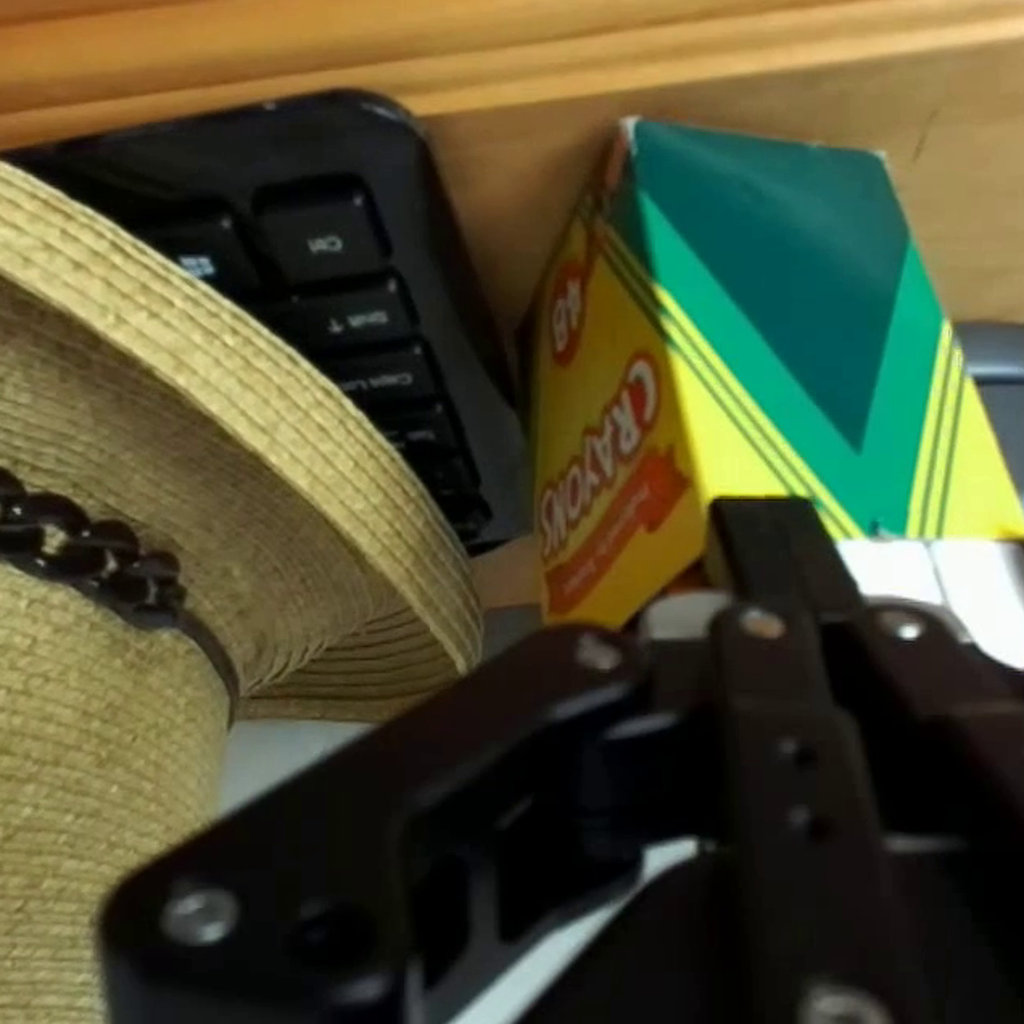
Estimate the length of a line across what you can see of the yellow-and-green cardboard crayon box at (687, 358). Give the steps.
Actual size ≈ 8.0 cm
Edges: (532, 392), (939, 304)
Apparent size = √((939 - 532)² + (392 - 304)²) = 416 px
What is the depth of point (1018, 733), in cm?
10.1
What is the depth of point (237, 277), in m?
0.21
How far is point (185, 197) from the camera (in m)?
0.20
